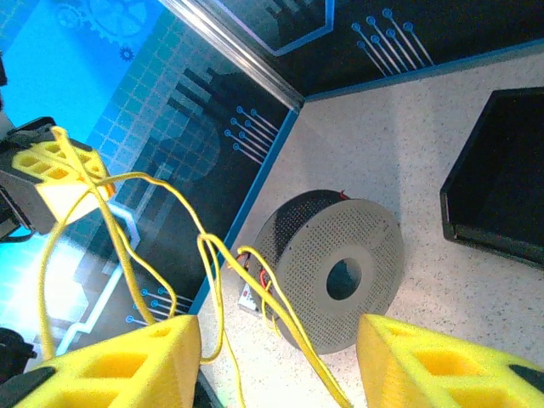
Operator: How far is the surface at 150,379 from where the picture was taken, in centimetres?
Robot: The depth is 6.0 cm.
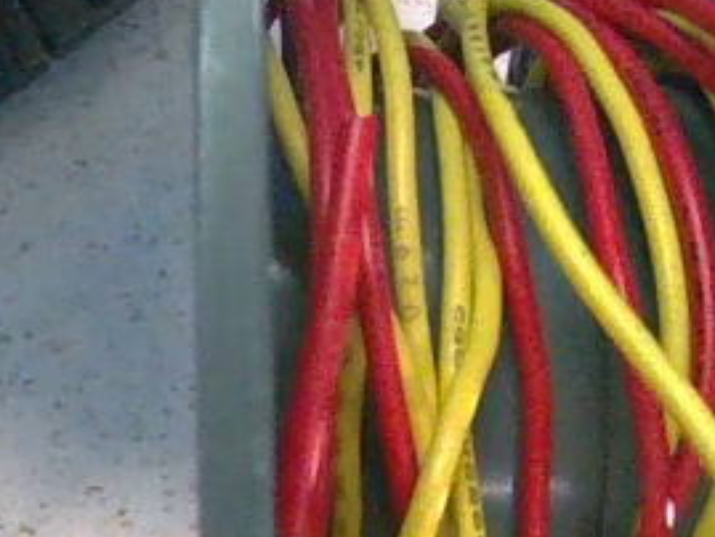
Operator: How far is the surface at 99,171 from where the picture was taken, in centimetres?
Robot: The depth is 31.2 cm.
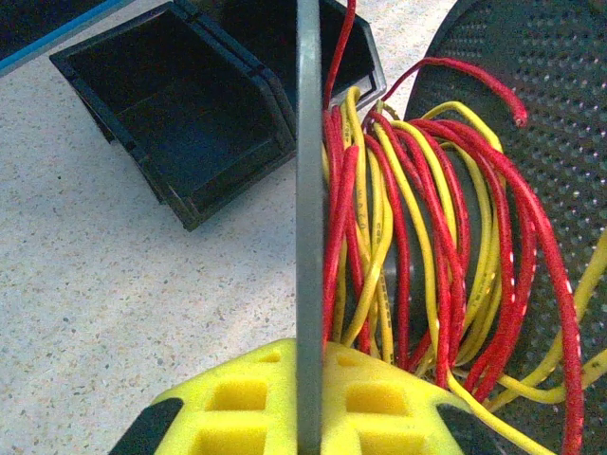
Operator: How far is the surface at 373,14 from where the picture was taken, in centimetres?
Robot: The depth is 46.8 cm.
